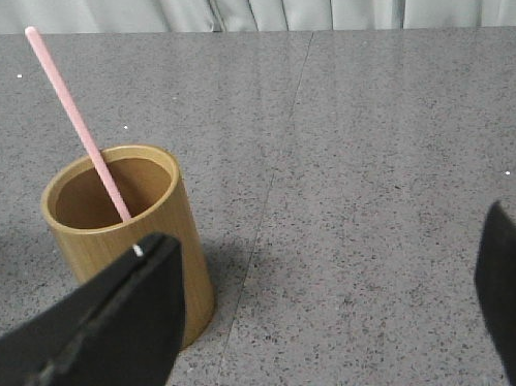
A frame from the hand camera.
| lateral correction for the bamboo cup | Left. |
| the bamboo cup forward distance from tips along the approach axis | 14.4 cm. |
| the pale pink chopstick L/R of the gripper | Left. |
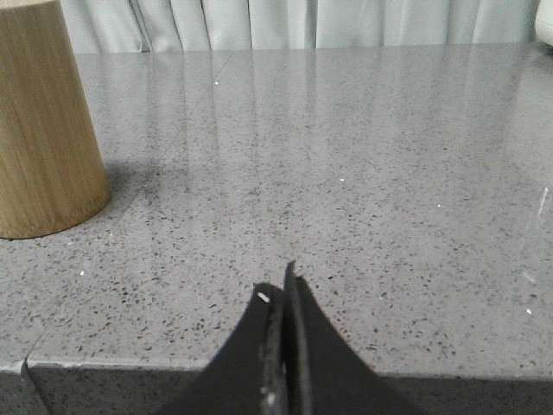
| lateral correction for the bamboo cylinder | Left. |
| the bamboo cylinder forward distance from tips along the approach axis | 14.3 cm. |
